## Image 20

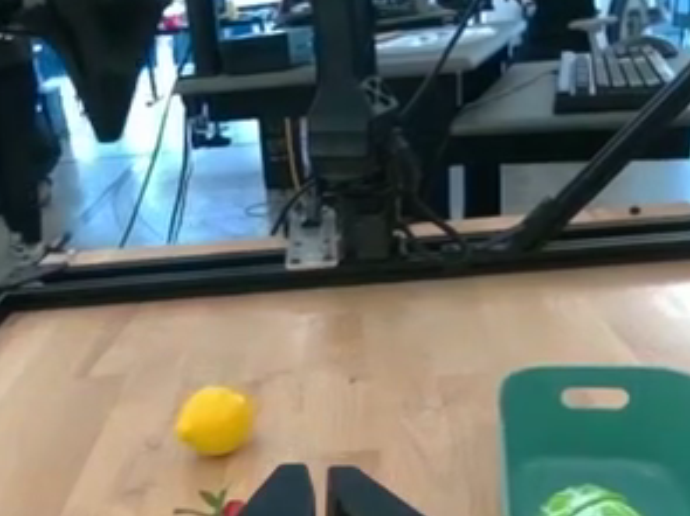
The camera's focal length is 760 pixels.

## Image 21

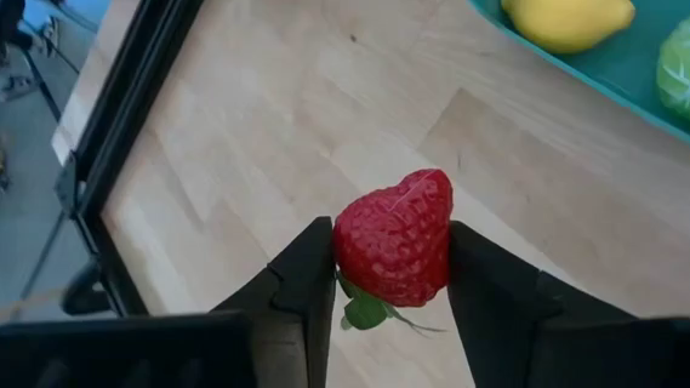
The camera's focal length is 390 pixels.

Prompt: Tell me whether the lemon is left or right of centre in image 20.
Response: left

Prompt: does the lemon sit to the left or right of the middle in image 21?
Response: right

